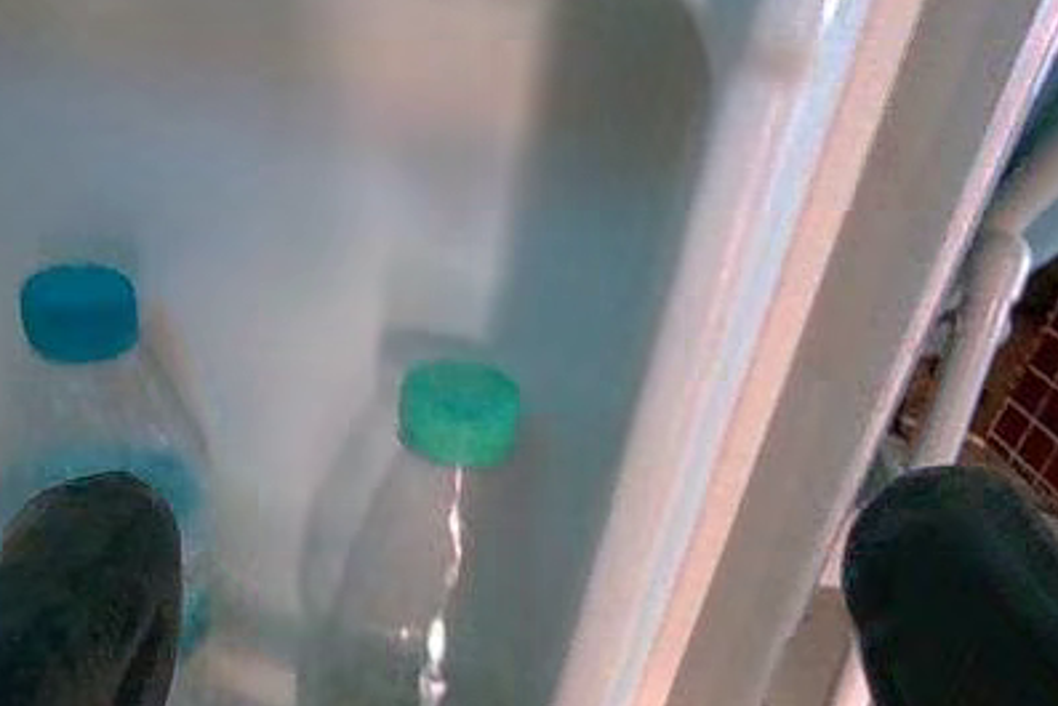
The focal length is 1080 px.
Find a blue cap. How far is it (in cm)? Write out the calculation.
Location: (75, 307)
Endpoints: (22, 314), (137, 314)
Span in the image = 137 - 22 = 115 px
Real span ≈ 2.8 cm
Depth = focal length · real span / span in the image = 1080 · 2.8 / 115 = 26.3 cm
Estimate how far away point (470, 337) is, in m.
0.27
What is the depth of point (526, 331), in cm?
26.8
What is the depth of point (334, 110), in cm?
25.4
